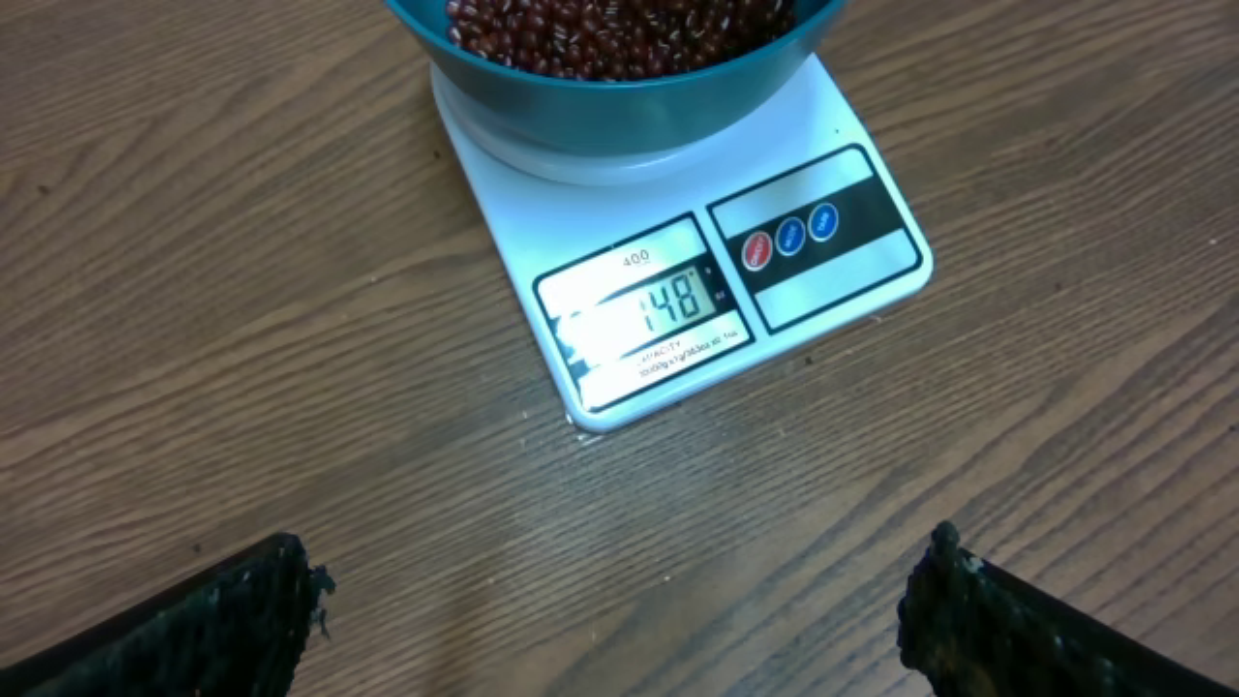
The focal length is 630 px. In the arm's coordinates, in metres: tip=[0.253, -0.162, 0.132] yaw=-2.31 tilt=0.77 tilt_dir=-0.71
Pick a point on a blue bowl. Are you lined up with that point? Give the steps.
Blue bowl: pixel (651, 115)
Spot straight below the gripper: (630, 560)
Error right in the picture ≈ 0.007 m
Error up in the picture ≈ 0.121 m
Picture right, in the arm's axes = (cos(yaw), sin(yaw)) = (cos(-2.31), sin(-2.31)) = (-0.674, -0.739)
Picture up, in the arm's axes = (-sin(yaw), cos(yaw)) = (0.739, -0.674)
Move = error right · picture right + error up · picture up = 0.007 · (-0.674, -0.739) + 0.121 · (0.739, -0.674) = (0.085, -0.087) m
Target = tip + move = (0.253, -0.162) + (0.085, -0.087) = (0.338, -0.249) m
Length of the move = √(0.085² + (-0.087)²) = 0.122 m
Lined up (within 0.02 m)? 0.122 ≥ 0.02, so no
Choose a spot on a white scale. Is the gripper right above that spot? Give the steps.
White scale: pixel (694, 254)
Spot straight below the gripper: (630, 560)
Error right in the picture ≈ 0.024 m
Error up in the picture ≈ 0.110 m
Picture right, in the arm's axes = (cos(yaw), sin(yaw)) = (cos(-2.31), sin(-2.31)) = (-0.674, -0.739)
Picture up, in the arm's axes = (-sin(yaw), cos(yaw)) = (0.739, -0.674)
Move = error right · picture right + error up · picture up = 0.024 · (-0.674, -0.739) + 0.110 · (0.739, -0.674) = (0.065, -0.092) m
Target = tip + move = (0.253, -0.162) + (0.065, -0.092) = (0.318, -0.254) m
Length of the move = √(0.065² + (-0.092)²) = 0.113 m
Lined up (within 0.02 m)? 0.113 ≥ 0.02, so no
